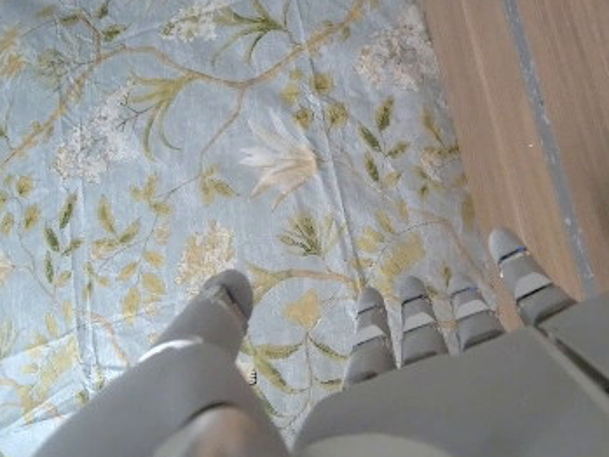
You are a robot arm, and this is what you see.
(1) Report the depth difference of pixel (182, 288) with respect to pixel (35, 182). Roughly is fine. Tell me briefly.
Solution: Looks like -121 millimetres.
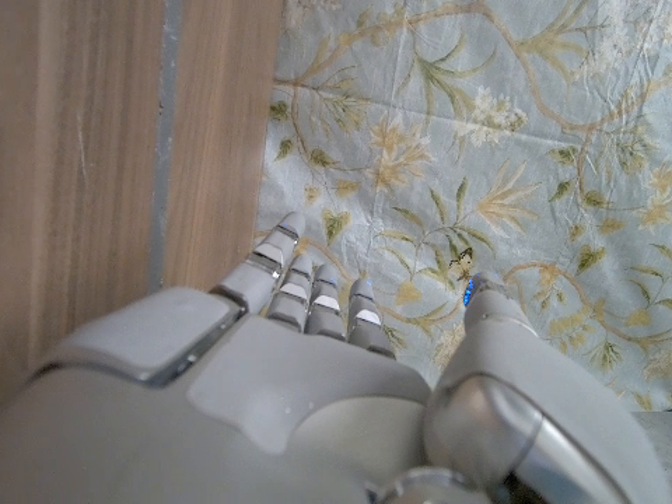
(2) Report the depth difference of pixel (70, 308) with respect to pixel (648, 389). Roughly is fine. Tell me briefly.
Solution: Looks like -397 millimetres.
